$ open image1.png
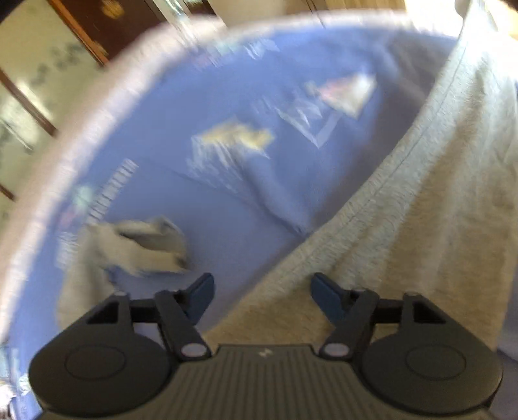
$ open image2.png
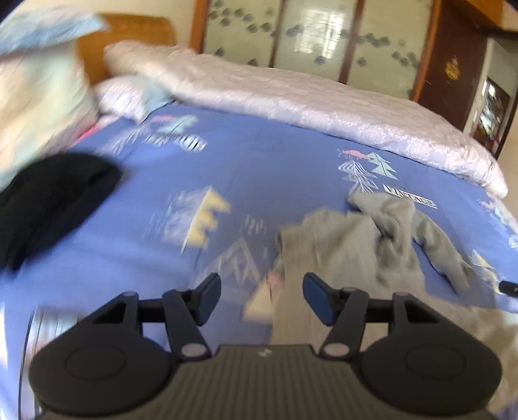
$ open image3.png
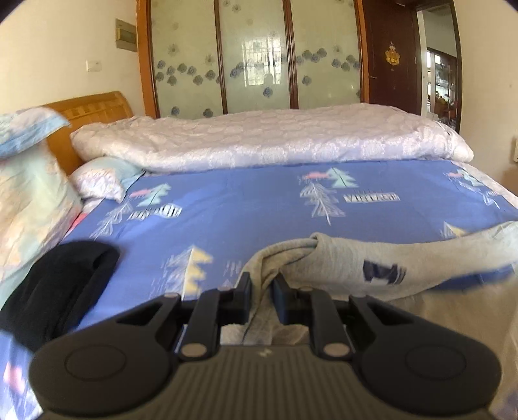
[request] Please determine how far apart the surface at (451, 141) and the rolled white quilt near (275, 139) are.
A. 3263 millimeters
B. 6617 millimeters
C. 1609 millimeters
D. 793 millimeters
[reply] D. 793 millimeters
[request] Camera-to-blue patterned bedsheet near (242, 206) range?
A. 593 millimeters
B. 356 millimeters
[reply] A. 593 millimeters
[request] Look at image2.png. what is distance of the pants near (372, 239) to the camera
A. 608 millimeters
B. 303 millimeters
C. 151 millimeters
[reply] B. 303 millimeters
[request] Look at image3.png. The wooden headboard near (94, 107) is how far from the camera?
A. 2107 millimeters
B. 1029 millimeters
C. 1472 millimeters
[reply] B. 1029 millimeters
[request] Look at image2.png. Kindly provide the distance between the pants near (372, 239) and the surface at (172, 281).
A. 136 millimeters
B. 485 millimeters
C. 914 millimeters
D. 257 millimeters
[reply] D. 257 millimeters
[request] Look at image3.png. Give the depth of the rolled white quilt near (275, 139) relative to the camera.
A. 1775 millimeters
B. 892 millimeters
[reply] B. 892 millimeters
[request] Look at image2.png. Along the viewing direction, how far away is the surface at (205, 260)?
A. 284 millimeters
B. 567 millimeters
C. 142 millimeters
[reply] A. 284 millimeters
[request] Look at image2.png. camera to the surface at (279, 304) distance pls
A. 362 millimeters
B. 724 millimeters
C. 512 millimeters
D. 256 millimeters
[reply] D. 256 millimeters
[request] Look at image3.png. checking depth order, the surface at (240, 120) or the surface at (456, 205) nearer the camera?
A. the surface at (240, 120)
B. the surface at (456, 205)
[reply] B. the surface at (456, 205)
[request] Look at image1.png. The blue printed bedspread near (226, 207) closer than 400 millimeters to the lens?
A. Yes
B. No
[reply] A. Yes
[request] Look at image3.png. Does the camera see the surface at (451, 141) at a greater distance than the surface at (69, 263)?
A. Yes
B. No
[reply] A. Yes
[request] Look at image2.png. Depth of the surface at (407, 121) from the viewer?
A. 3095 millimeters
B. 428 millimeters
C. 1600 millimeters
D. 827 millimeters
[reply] D. 827 millimeters
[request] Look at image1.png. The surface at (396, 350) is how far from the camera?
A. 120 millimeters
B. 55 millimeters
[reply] B. 55 millimeters
